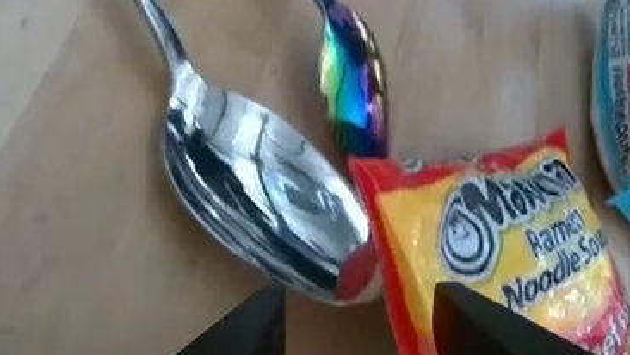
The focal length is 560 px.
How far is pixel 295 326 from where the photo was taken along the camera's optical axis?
0.139 m

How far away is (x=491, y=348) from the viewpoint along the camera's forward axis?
79 millimetres

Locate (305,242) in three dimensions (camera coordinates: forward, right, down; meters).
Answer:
(0.119, -0.002, 0.014)

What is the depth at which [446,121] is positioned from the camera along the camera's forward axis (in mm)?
209

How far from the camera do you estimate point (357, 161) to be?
0.378ft

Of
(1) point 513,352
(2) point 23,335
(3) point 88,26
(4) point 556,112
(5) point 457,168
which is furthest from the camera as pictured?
(4) point 556,112

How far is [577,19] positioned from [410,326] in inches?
10.99

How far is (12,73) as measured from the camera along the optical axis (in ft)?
0.358

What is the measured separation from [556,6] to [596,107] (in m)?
0.062

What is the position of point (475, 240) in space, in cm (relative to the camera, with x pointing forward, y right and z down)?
(13.3, 3.8, 1.5)

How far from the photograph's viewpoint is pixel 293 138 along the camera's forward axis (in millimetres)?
130

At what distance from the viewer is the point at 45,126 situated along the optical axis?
0.111 meters

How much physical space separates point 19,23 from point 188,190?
0.048 m

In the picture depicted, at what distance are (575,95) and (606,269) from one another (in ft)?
0.501

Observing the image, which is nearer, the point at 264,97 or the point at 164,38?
the point at 164,38

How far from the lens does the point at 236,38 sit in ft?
0.496

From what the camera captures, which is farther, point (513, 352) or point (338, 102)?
point (338, 102)

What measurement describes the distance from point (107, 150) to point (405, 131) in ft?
0.342

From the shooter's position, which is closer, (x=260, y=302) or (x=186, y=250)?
(x=260, y=302)

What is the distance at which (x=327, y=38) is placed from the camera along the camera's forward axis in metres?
0.151

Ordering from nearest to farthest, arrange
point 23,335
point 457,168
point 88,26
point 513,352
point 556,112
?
point 513,352 → point 23,335 → point 88,26 → point 457,168 → point 556,112

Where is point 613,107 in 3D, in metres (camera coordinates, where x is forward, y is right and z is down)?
(0.280, 0.148, -0.034)
